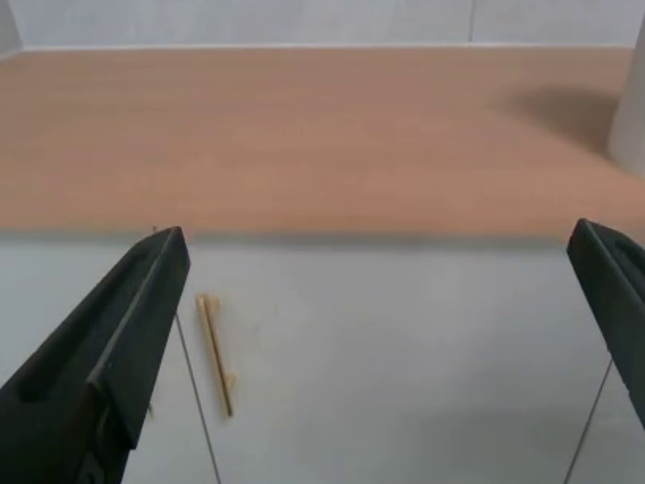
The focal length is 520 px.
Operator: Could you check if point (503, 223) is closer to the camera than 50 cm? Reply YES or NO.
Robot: YES
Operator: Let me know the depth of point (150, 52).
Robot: around 88.3 cm
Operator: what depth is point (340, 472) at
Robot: around 59.1 cm
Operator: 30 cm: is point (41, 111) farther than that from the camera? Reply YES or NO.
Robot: YES
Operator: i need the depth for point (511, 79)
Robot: around 70.3 cm
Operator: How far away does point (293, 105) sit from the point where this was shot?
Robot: around 62.4 cm
